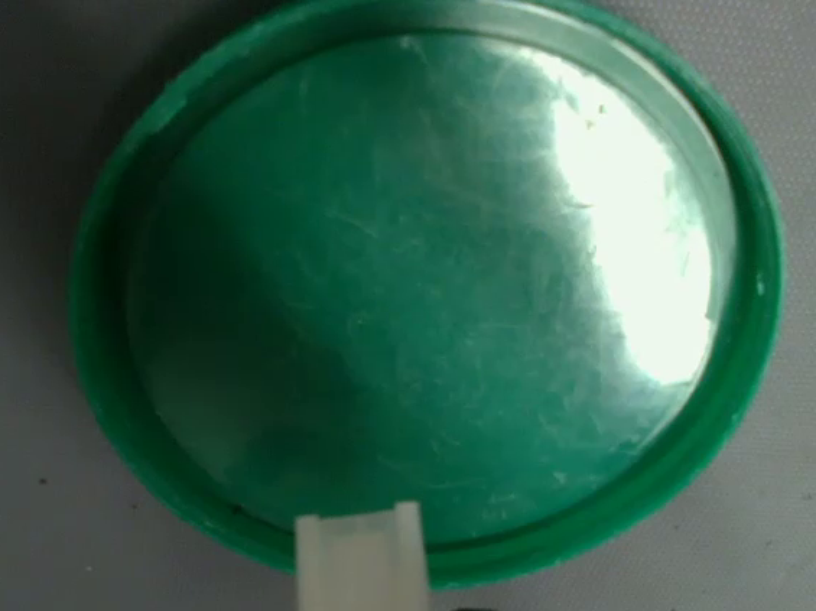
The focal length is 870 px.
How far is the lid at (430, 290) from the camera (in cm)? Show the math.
Actual size: about 8.7 cm
Edges: (76, 274), (776, 306)
Apparent size = sqrt((776 - 76)^2 + (306 - 274)^2) = 701 px
Distance = focal length * actual size / apparent size = 870 * 8.7 / 701 = 10.8 cm
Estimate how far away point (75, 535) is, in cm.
13.9
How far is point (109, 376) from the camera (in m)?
0.116
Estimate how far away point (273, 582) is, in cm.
14.5
